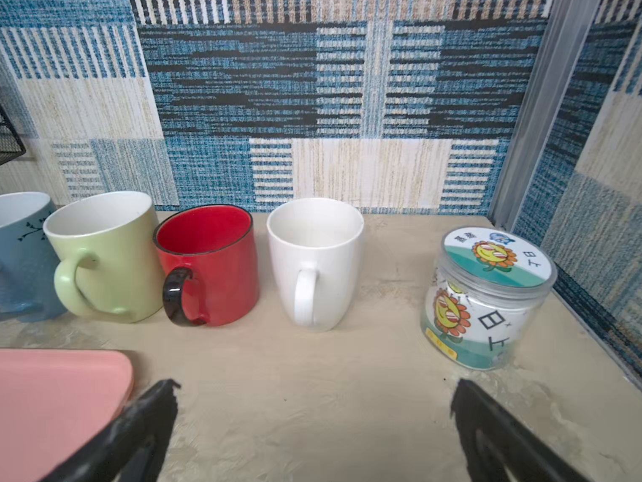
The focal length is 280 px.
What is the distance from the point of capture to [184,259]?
22.7 cm

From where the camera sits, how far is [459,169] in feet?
1.541

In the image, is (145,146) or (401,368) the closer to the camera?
(401,368)

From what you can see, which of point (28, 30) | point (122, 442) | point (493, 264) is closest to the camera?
point (122, 442)

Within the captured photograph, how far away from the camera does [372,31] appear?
1.265 feet

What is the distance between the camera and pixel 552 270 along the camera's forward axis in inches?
8.37

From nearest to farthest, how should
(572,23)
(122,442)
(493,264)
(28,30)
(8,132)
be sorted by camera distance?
(122,442) → (493,264) → (572,23) → (28,30) → (8,132)

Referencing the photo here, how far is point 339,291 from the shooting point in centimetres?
23.4

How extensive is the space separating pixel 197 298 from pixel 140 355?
0.070 meters

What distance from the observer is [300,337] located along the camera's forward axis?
269 mm

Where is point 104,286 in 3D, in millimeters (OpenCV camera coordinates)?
(-185, 36, 241)

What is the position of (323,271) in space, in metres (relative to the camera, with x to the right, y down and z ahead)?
(0.001, 0.021, 0.215)

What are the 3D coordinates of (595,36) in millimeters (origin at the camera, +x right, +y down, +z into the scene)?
(320, -223, 336)

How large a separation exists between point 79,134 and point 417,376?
595 millimetres

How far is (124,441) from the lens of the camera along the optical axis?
0.229 feet

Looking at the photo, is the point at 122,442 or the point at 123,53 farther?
the point at 123,53

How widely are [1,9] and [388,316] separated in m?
0.638

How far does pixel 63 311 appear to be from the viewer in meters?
0.288

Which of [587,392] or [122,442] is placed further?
[587,392]

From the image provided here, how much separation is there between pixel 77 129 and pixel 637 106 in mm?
741

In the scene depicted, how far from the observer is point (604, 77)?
1.069ft

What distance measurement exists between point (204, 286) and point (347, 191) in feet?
1.025

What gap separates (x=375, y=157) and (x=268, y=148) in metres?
0.176
